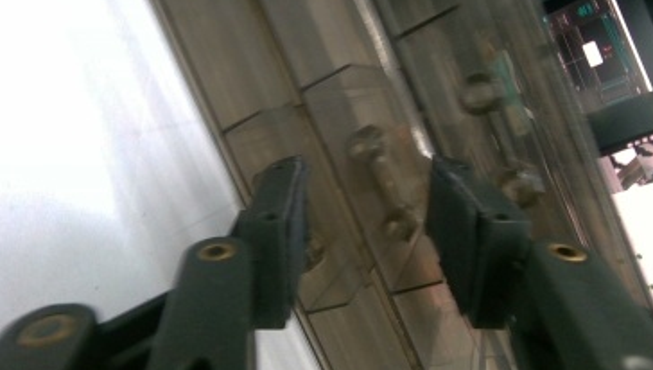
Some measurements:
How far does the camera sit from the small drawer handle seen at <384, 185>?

Close to 11.6 cm.

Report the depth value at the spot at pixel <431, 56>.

Roughly 10.2 cm.

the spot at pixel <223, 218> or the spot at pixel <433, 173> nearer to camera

The closer one is the spot at pixel <433, 173>.

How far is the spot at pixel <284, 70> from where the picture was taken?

12.1 cm.

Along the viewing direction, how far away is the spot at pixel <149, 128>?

Looks like 11.6 cm.

